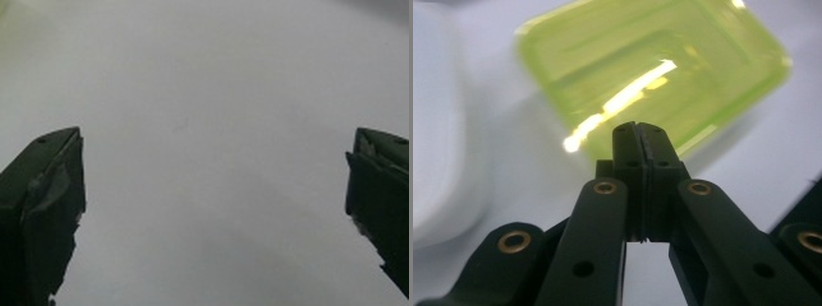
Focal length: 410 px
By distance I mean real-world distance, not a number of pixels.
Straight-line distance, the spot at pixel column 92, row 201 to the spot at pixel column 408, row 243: 12 cm.
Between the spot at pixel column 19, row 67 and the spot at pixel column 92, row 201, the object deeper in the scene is the spot at pixel column 19, row 67.
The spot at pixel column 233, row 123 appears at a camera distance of 18 cm.
